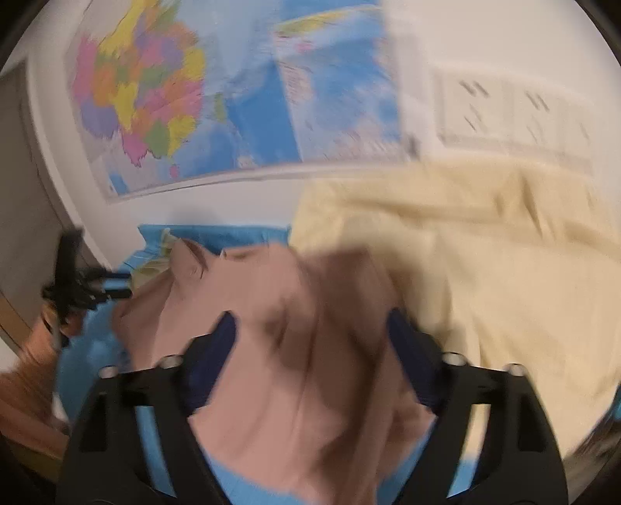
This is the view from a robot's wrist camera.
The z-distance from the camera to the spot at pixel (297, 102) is 9.5in.
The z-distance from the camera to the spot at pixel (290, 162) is 12.0in.
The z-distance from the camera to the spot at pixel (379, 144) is 9.7in.
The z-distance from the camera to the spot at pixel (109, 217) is 27.0in.
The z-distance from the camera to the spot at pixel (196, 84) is 9.9in.
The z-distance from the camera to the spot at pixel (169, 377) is 2.5in.
